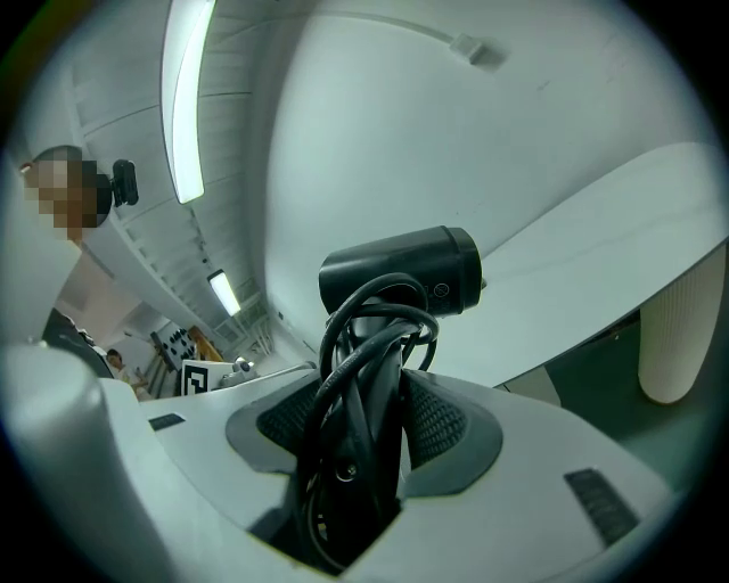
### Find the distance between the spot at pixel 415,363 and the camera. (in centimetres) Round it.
53 cm or so.

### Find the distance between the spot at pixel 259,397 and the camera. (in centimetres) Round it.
6 cm or so.

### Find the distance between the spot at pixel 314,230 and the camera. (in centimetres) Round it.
118 cm or so.

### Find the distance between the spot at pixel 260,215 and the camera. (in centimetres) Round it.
150 cm or so.

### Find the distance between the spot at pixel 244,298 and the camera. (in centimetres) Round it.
286 cm or so.

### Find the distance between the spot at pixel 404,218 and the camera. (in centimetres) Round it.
77 cm or so.

